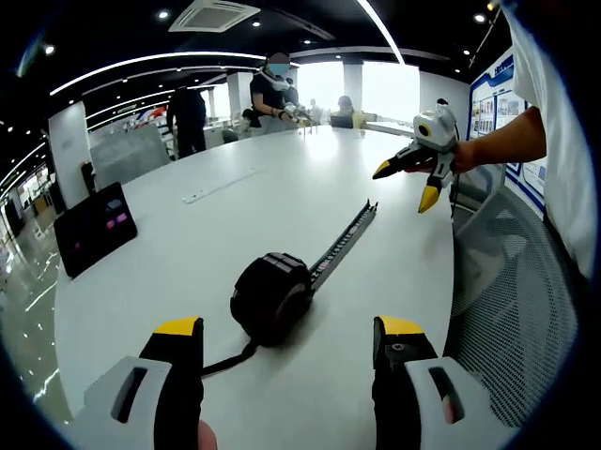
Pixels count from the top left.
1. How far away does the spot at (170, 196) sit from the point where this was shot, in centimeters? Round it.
52 centimeters
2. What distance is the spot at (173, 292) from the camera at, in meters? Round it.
0.24 meters
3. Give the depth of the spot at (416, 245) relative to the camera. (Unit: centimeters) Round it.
31 centimeters
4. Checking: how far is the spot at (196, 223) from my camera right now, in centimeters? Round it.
39 centimeters
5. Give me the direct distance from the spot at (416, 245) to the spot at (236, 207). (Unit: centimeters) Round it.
39 centimeters
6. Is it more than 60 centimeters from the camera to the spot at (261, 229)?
no
